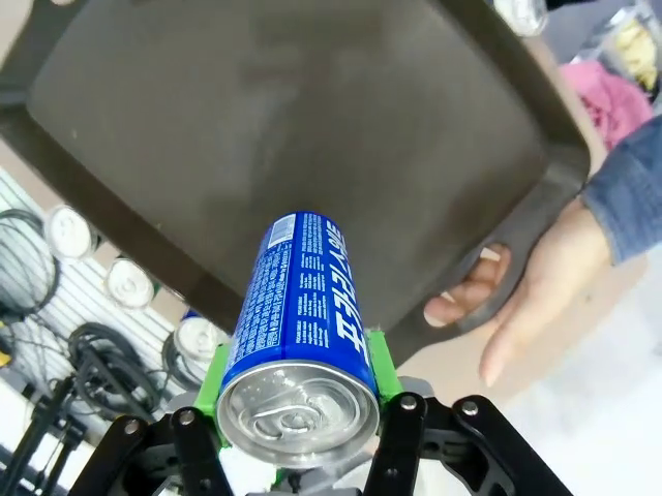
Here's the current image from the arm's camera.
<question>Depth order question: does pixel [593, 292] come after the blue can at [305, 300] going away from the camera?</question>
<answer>Yes</answer>
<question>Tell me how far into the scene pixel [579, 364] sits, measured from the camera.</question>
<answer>129.5 cm, roughly.</answer>
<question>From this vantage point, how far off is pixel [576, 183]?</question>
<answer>Looks like 25.8 cm.</answer>
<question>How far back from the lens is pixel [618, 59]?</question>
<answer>Its depth is about 102.4 cm.</answer>
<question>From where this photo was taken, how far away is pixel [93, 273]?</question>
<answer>Around 60.3 cm.</answer>
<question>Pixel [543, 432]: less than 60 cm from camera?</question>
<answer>No</answer>
